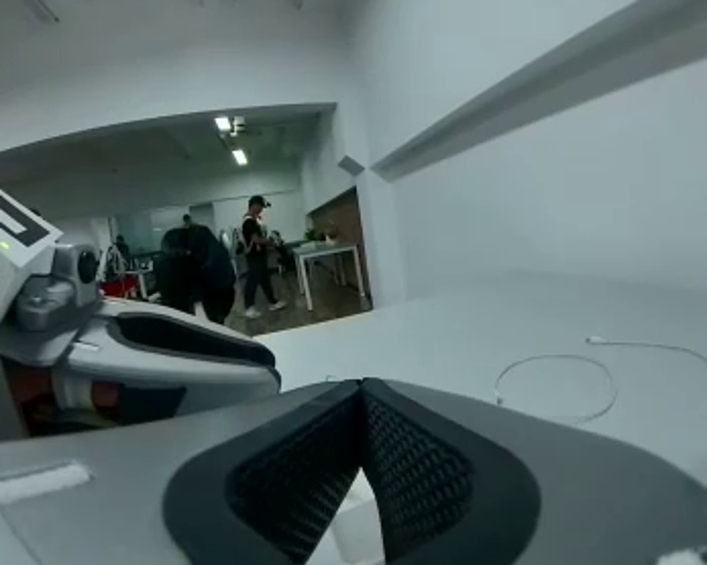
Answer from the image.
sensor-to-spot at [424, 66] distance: 1371 mm
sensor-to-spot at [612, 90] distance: 651 mm
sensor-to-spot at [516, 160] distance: 1168 mm
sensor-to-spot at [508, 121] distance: 1140 mm
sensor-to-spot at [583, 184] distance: 877 mm
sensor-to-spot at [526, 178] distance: 1139 mm
